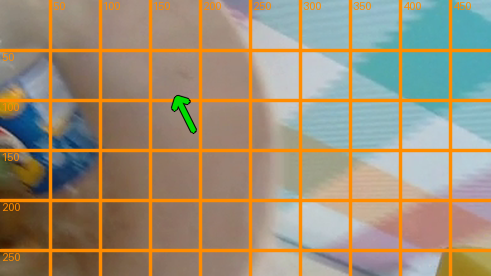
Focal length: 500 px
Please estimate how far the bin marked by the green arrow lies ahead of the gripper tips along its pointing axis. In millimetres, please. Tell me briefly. 199 mm ahead.
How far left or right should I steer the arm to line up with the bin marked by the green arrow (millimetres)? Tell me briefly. 3 mm left to line up with the bin marked by the green arrow.
